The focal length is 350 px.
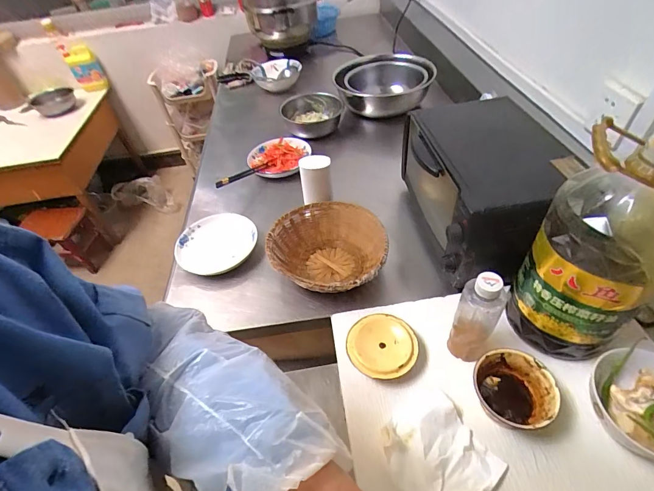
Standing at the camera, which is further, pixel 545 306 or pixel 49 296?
pixel 545 306

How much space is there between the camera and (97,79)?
1.84m

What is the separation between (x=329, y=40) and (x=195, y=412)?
5.816 feet

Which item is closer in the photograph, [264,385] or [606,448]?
[264,385]

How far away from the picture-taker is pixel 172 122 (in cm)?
204.2

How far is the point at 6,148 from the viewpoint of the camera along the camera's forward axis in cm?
174.9

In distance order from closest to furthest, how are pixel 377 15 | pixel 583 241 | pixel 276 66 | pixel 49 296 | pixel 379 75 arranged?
pixel 49 296 → pixel 583 241 → pixel 379 75 → pixel 276 66 → pixel 377 15

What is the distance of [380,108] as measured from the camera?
1.18m

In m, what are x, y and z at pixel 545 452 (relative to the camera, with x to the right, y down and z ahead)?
(0.299, 0.282, 0.482)

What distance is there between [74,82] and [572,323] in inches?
90.64

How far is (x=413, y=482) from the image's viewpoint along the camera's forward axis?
0.47 m

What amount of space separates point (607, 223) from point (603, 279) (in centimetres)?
7.2

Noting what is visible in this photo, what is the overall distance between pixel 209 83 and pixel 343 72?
2.755 ft

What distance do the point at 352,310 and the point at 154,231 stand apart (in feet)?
6.21

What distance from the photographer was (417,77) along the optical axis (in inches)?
46.25

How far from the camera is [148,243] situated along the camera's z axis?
7.274ft

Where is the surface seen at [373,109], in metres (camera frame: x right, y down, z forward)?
(0.158, -0.460, 1.197)

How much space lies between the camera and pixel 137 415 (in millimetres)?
247

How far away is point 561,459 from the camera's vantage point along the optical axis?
1.558 ft

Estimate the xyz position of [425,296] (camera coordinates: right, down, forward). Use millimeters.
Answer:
(188, 97, 674)

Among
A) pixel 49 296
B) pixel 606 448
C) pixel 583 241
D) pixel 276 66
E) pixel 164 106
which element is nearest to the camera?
pixel 49 296

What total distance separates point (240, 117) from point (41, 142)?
114.1cm

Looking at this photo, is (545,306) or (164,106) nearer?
(545,306)
